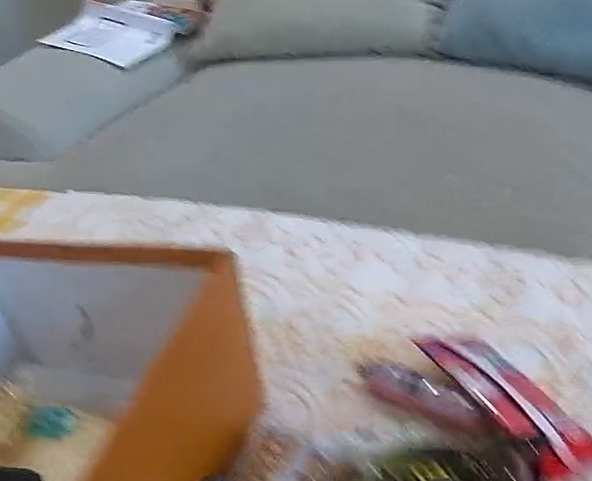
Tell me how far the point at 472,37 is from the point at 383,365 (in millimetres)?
663

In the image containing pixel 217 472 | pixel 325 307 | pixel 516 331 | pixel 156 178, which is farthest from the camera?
pixel 156 178

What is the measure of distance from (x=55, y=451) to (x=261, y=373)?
0.459 feet

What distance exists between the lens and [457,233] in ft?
1.987

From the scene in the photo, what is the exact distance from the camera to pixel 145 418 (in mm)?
288

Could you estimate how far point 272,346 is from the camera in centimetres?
48.5

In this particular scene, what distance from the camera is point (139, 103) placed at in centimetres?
107.4

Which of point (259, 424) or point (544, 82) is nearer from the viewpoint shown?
point (259, 424)

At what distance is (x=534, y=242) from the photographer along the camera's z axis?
588 mm

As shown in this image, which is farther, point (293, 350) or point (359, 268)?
point (359, 268)

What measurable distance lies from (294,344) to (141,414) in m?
0.210

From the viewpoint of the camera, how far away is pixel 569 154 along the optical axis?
711 millimetres

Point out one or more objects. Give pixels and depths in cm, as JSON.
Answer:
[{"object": "box", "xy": [197, 392], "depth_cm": 33.6}]

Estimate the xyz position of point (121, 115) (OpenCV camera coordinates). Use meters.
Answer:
(-0.276, -0.202, 1.030)

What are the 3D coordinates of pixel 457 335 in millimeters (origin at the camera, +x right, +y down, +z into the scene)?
(115, 67, 468)

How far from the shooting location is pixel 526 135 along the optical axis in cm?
74.5

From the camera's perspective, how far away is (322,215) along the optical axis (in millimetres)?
658

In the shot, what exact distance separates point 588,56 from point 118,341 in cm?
72.8
